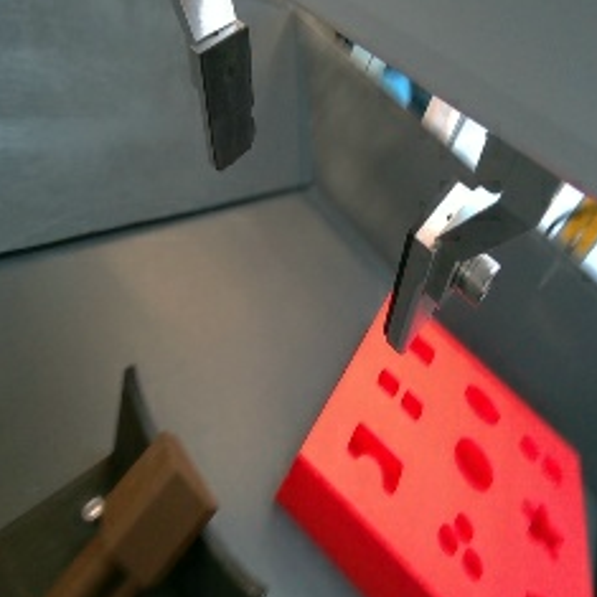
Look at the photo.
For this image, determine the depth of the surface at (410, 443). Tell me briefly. Roughly 323 mm from the viewpoint.
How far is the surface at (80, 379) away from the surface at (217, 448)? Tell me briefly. Estimated: 109 mm.
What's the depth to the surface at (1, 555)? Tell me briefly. 208 mm, roughly.
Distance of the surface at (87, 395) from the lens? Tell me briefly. Roughly 285 mm.
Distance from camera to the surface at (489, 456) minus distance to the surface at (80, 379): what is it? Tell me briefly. The surface at (489, 456) sits 64 mm further back.
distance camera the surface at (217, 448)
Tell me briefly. The camera is 305 mm from the surface at (217, 448).
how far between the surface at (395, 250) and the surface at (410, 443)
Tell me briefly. 285 mm or so.
